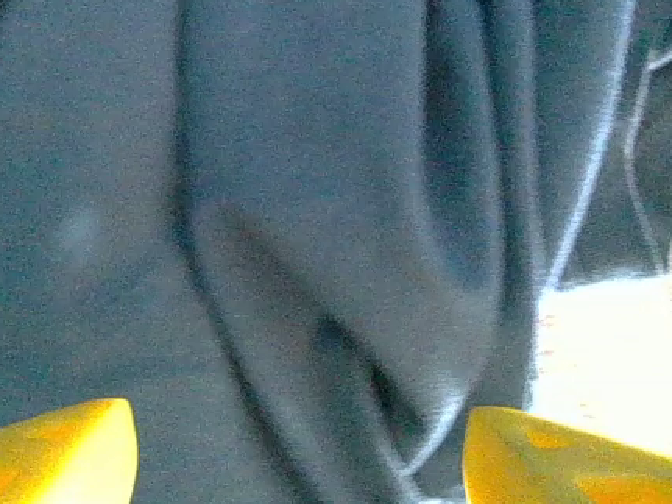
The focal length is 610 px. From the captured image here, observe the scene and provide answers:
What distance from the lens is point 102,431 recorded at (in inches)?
3.17

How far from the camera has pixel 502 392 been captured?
0.16 meters

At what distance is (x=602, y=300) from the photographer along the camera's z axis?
1.104ft

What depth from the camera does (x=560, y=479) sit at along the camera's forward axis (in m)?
0.07

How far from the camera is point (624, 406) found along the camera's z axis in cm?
34.6

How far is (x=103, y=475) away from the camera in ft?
0.27

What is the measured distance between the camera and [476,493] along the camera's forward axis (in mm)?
92

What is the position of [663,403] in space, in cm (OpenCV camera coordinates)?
(18.5, 8.5, 36.2)

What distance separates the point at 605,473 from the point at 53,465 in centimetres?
6.4

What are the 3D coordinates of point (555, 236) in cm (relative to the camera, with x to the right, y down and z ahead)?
(5.6, -0.4, 16.0)

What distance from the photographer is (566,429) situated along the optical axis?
8.4 cm

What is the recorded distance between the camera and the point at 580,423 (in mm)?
328

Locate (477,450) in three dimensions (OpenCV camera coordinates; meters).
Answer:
(0.020, 0.029, 0.092)
